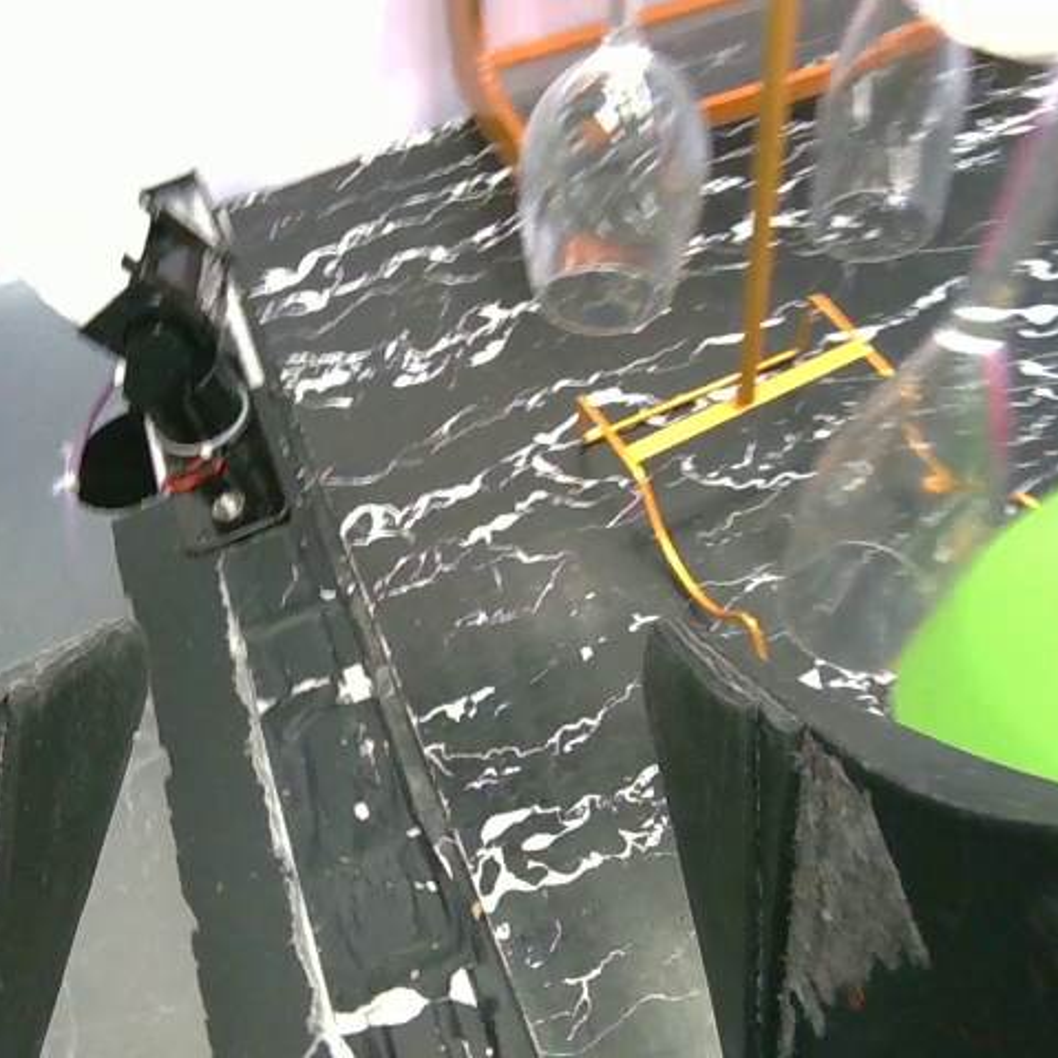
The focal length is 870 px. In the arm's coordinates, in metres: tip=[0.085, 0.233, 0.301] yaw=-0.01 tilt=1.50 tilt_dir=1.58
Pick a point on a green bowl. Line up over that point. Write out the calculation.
Green bowl: at (1039, 661)
Going straight down, the gripper lands at: (544, 946)
Error right in the image ≈ 0.128 m
Error up in the image ≈ 0.010 m
Image right, in the arm's axes = (cos(yaw), sin(yaw)) = (cos(-0.01), sin(-0.01)) = (1.000, -0.010)
Image up, in the arm's axes = (-sin(yaw), cos(yaw)) = (0.010, 1.000)
Move = error right × image right + error up × image up = 0.128 × (1.000, -0.010) + 0.010 × (0.010, 1.000) = (0.128, 0.009) m
Target = tip + move = (0.085, 0.233) + (0.128, 0.009) = (0.213, 0.242) m
Distance to move = √(0.128² + 0.009²) = 0.128 m
Already lined up (within 0.02 m)? 0.128 ≥ 0.02, so no
